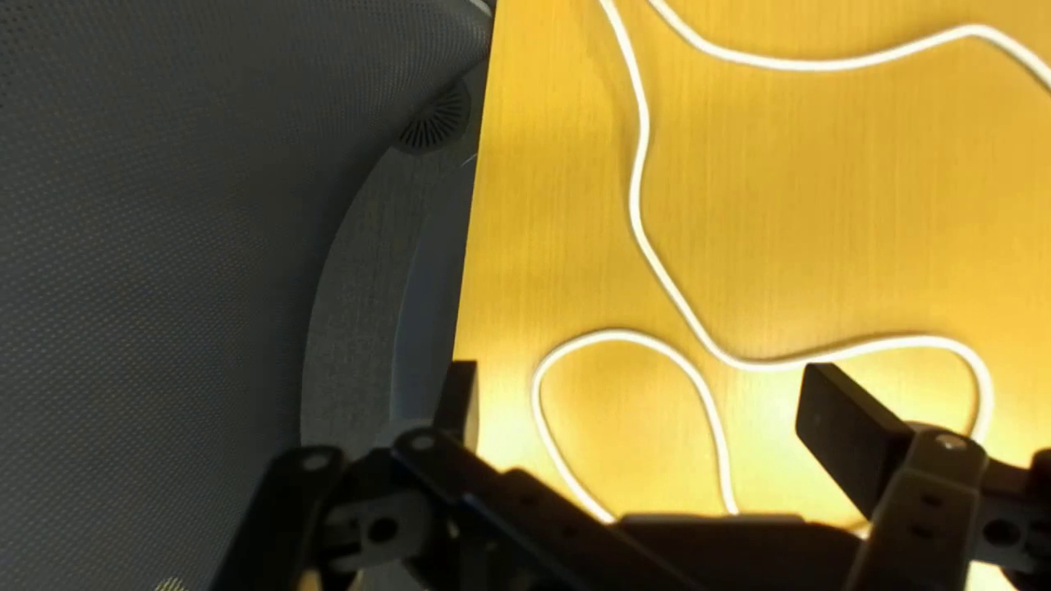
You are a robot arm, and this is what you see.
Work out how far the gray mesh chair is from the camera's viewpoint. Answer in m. 0.284
